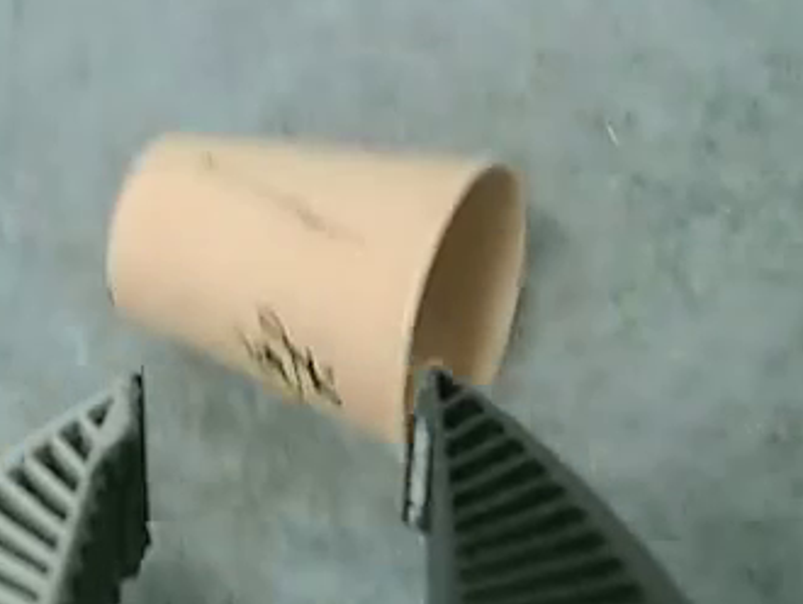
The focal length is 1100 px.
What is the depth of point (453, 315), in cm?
27.7
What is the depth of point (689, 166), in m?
0.299
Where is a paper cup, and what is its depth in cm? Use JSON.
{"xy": [307, 264], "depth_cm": 23.7}
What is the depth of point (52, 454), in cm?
11.3
